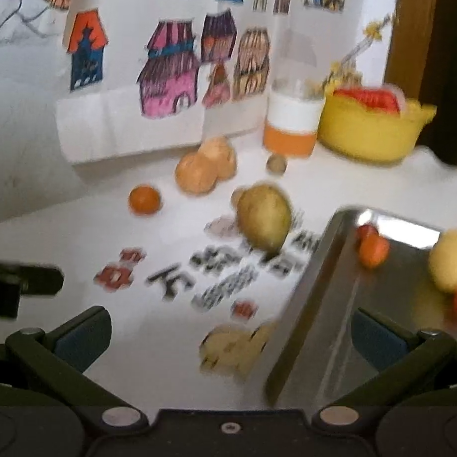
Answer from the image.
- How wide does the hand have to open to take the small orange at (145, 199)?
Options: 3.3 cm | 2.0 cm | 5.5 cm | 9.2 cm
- 3.3 cm
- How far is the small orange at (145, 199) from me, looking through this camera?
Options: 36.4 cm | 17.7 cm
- 36.4 cm
